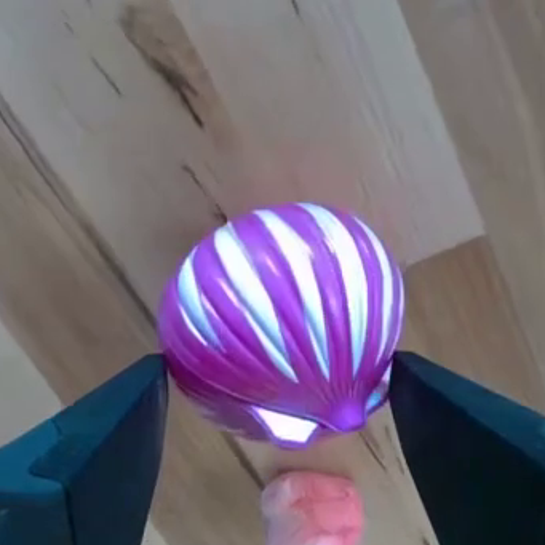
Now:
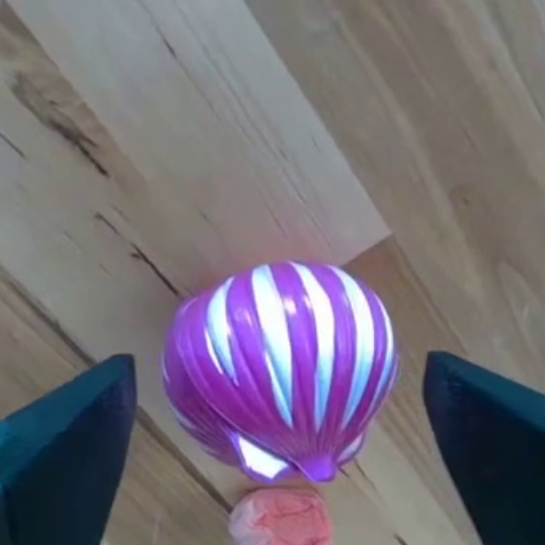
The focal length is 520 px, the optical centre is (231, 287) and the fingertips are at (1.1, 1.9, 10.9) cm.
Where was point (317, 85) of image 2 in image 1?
[440, 63]
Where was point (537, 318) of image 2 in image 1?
out of view
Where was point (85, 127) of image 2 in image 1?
[189, 72]
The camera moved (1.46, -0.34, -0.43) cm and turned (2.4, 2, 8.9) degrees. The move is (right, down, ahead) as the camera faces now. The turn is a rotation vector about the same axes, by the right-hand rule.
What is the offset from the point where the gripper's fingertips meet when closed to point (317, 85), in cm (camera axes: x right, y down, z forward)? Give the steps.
Match in image 1: (440, 63)
Lens distortion: small
Without the rotation = (440, 63) rotated by (-2.4, -2, -8.9) degrees = (382, 64)
Disparity in x = 382 − 317 = 65 px
Pixels from centre = 382 − 231 = 151 px
Depth = (focal length × move right − pixels from centre × move ahead) ÷ disparity = (520 × 1.46 − 151 × (-0.43)) ÷ 65 = (759.2 − (-64.93)) ÷ 65 = 824.13 ÷ 65 = 12.7 cm
Right of the camera = (x − centre x) × depth ÷ focal length = (317 − 231) × 12.7 ÷ 520 = 2.1 cm
Down from the camera = (y − centre y) × depth ÷ focal length = (85 − 287) × 12.7 ÷ 520 = -4.9 cm
Offset = (right, down, depth) − fingertips = (2.1, -4.9, 12.7) − (1.1, 1.9, 10.9) = (1.0, -6.8, 1.8) cm
Between the fingers? no
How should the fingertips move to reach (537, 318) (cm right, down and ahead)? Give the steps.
Match in image 1: out of view, so can't triangulate
Depth ≈ 14.4 cm
Right of the camera = (x − centre x) × depth ÷ focal length = (537 − 231) × 14.4 ÷ 520 = 8.5 cm
Down from the camera = (y − centre y) × depth ÷ focal length = (318 − 287) × 14.4 ÷ 520 = 0.9 cm
Offset = (right, down, depth) − fingertips = (8.5, 0.9, 14.4) − (1.1, 1.9, 10.9) = (7.4, -1.0, 3.5) cm
Between the fingers? no
